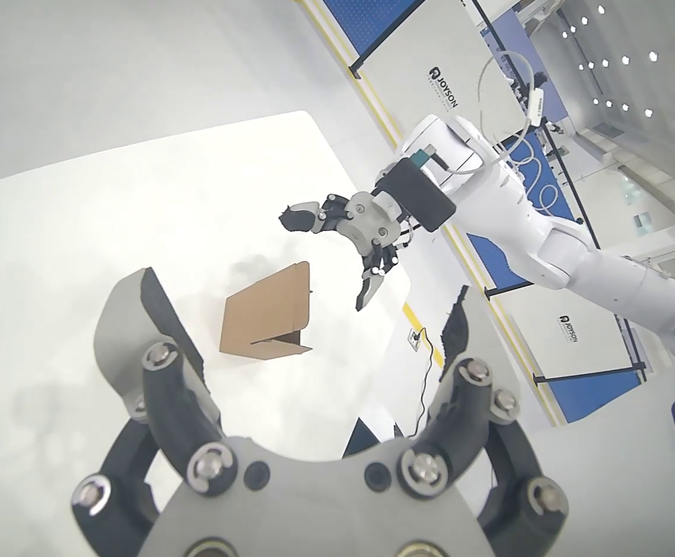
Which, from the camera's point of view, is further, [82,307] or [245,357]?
[245,357]

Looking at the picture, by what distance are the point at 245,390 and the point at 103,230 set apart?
27.5 cm

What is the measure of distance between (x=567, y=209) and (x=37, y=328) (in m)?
3.60

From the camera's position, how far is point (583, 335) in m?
3.21

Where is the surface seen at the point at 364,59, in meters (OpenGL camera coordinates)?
(0.266, 2.145, -2.705)

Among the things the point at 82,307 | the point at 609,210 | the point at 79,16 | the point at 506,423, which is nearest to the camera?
the point at 506,423

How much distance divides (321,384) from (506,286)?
3390mm

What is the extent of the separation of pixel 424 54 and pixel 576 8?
350.4 cm

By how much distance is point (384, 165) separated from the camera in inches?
101.26

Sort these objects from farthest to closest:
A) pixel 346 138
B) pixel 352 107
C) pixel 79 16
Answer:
pixel 352 107 → pixel 346 138 → pixel 79 16

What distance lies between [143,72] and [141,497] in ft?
5.22

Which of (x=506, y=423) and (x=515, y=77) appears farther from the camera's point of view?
(x=515, y=77)

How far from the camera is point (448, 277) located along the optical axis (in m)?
2.78

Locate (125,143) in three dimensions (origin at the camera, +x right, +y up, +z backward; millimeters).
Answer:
(-776, 495, -955)

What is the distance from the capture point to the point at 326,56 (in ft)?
8.17

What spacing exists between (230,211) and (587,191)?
18.390ft

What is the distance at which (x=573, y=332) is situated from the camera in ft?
10.67

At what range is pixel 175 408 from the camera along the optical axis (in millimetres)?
66

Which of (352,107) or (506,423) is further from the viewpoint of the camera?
(352,107)

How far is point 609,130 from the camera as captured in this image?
4.43 meters

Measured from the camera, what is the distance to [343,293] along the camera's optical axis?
63.1 centimetres

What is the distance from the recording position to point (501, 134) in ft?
8.42

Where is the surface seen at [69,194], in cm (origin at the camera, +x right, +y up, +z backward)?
(-31.2, 9.9, -29.6)
